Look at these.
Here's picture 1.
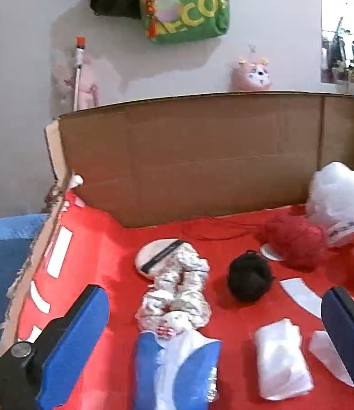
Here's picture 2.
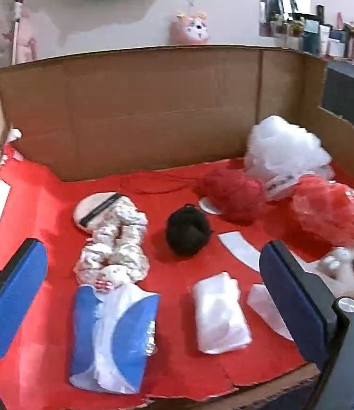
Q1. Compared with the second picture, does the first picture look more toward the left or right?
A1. Left

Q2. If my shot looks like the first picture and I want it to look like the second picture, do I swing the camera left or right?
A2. Right

